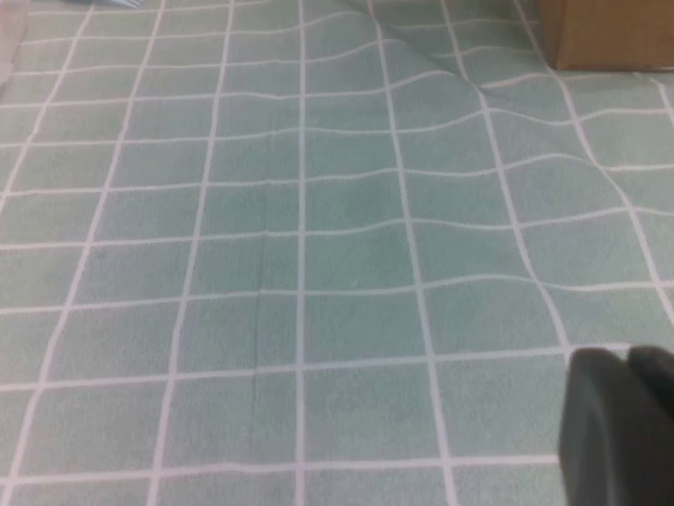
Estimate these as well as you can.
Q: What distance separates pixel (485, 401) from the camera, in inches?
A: The camera is 10.5in from pixel (485, 401).
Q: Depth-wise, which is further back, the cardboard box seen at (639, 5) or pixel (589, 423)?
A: The cardboard box seen at (639, 5) is farther.
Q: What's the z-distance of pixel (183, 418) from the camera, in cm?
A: Its depth is about 26.8cm.
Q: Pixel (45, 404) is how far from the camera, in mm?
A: Depth: 276mm.
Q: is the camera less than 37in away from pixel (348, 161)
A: yes
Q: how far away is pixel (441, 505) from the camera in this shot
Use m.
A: Somewhere near 0.238m.
